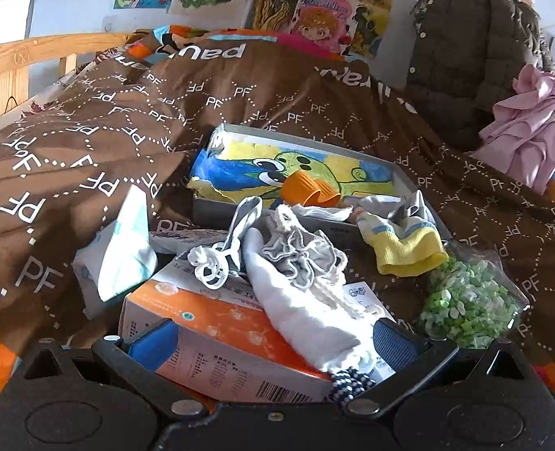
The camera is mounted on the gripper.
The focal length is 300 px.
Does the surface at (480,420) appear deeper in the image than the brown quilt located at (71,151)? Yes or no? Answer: No
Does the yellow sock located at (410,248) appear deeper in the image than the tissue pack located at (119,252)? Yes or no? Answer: Yes
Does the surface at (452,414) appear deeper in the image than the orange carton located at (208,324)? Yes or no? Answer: No
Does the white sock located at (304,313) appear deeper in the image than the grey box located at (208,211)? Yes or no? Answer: No
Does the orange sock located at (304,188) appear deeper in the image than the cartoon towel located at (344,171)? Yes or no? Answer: No
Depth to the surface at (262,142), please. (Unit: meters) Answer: 0.53 m
